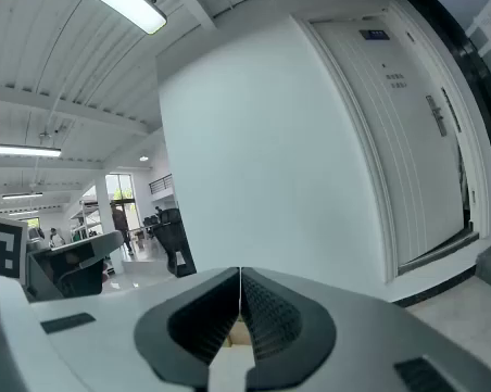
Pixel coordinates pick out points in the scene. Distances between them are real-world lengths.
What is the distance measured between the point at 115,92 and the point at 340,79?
2.565 meters

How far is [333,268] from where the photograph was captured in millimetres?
1037

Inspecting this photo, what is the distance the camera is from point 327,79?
2.961 ft

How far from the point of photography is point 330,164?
982mm

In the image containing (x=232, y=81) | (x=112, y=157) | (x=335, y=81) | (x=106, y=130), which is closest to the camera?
(x=335, y=81)

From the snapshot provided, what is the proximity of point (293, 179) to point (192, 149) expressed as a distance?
2.748 ft

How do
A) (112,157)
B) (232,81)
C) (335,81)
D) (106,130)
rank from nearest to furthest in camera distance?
(335,81) → (232,81) → (106,130) → (112,157)

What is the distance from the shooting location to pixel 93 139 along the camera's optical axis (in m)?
2.373

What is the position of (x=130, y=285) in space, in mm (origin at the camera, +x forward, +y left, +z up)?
(2794, 2355, -1919)

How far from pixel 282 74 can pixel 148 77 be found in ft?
5.729

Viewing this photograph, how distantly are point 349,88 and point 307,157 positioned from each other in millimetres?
593

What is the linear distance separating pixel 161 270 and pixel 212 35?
13.315 feet

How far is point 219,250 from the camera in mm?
1300

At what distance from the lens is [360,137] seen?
879mm

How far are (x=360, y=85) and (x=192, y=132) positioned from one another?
1.378 metres

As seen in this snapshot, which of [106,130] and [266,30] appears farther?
[106,130]

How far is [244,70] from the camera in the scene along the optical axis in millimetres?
1083

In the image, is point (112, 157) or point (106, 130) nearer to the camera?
point (106, 130)

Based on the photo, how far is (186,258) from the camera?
191.3 cm

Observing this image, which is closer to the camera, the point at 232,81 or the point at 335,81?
the point at 335,81

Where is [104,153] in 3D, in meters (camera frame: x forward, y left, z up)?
(3.063, 3.320, 0.937)

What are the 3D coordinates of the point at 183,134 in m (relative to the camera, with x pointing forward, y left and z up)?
(1.308, 0.535, 0.523)

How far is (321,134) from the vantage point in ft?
3.215
